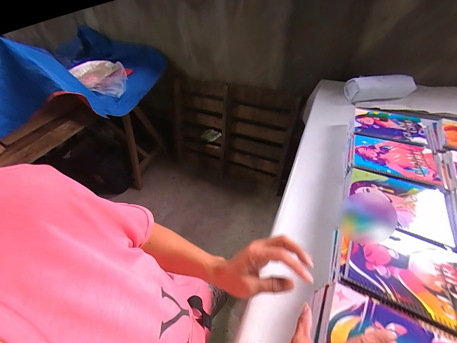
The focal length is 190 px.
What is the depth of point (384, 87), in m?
0.834
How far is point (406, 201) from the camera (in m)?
0.463
